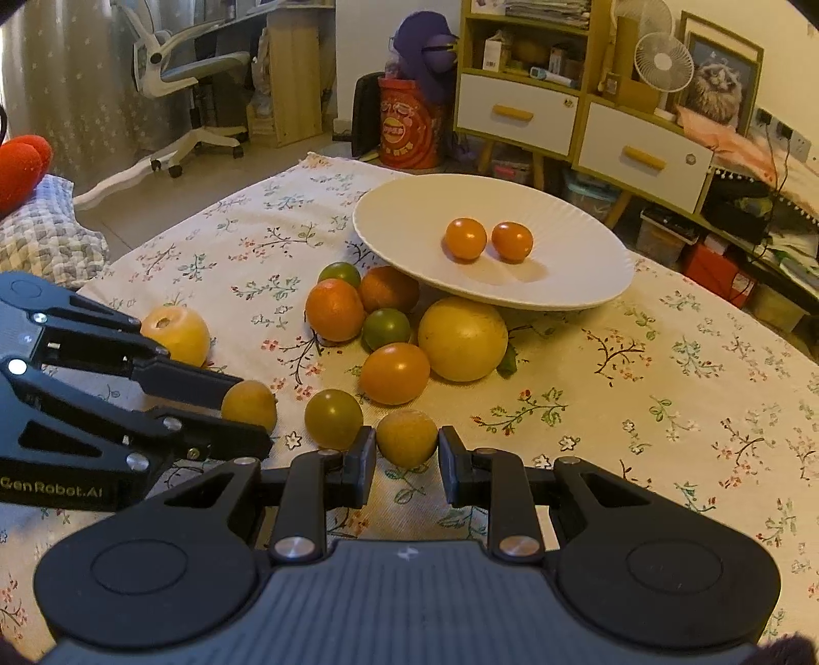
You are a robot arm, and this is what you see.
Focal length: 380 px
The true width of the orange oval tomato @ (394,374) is 0.03 metres.
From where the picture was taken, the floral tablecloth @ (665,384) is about 0.21 metres away.
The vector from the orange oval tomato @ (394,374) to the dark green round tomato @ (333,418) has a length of 0.04 metres.
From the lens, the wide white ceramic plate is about 0.28 metres away.
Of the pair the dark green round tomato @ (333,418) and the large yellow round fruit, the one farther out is the large yellow round fruit.
